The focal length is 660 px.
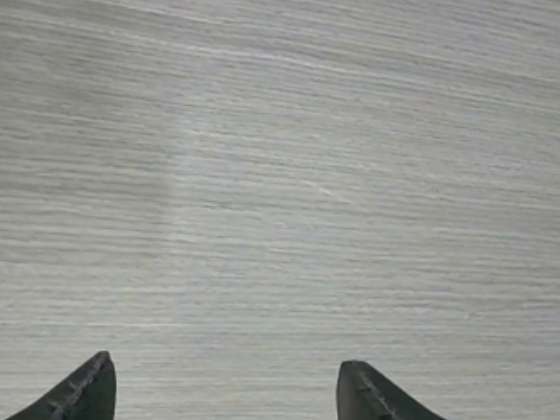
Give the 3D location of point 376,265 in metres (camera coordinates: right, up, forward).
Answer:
(0.046, -0.027, 0.318)

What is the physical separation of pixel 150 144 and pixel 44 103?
43 mm

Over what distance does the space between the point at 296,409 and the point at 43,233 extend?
0.490ft

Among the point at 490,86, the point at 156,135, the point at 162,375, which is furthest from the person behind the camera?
the point at 490,86

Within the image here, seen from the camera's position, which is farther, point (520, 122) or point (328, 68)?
point (520, 122)

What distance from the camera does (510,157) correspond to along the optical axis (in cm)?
32.9

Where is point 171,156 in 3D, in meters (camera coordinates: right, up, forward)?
(-0.045, 0.022, 0.273)

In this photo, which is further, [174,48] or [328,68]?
[328,68]

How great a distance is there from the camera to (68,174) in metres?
0.260

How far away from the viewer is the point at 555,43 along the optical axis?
322 millimetres

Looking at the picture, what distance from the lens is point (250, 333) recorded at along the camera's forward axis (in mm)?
304

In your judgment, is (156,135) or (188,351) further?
(188,351)

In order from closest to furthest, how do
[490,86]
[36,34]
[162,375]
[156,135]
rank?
[36,34] → [156,135] → [162,375] → [490,86]

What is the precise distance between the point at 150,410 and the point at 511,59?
0.231 meters

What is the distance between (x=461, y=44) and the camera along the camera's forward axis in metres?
0.306

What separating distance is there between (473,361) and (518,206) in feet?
0.280

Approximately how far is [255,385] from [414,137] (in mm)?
137

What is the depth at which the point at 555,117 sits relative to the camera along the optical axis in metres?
0.332

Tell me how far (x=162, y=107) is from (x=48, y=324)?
102mm

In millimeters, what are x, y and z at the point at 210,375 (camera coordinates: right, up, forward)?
(-33, -77, 302)

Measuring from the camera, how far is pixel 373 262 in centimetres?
31.7

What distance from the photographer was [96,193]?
0.266 metres

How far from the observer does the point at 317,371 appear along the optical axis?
0.321m
